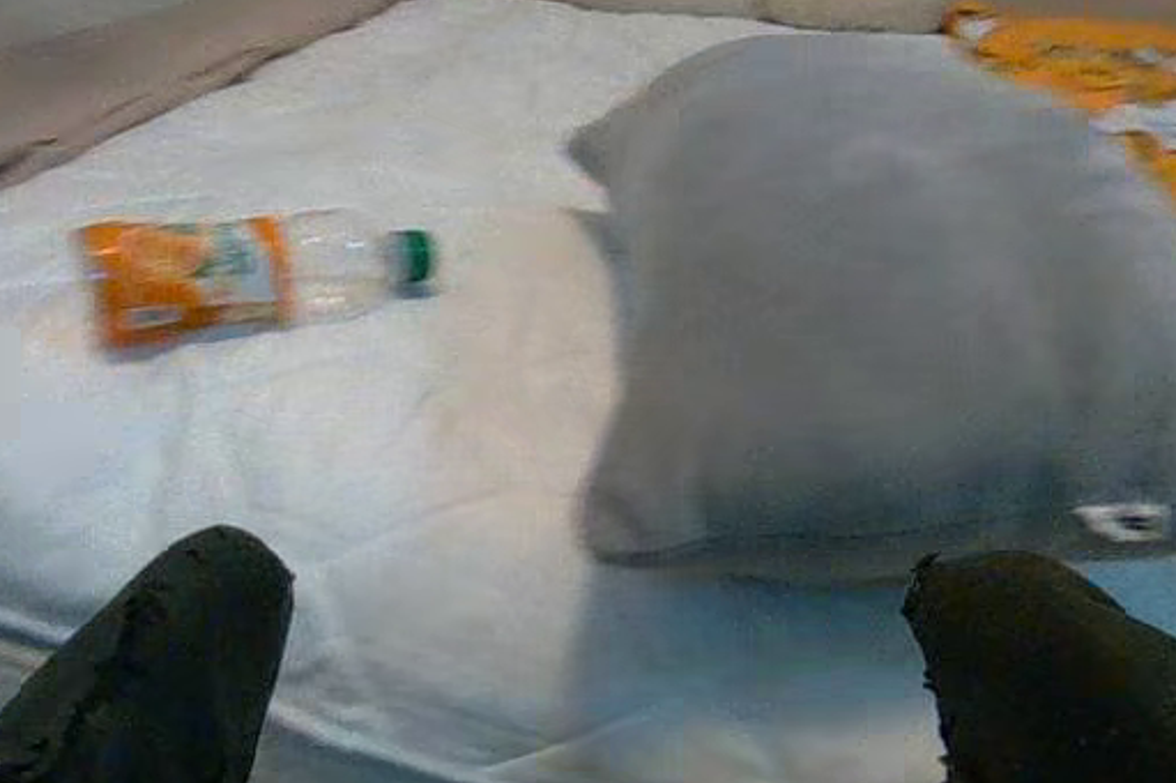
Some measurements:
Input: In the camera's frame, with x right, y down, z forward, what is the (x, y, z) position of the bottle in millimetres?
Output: (-143, -115, 460)
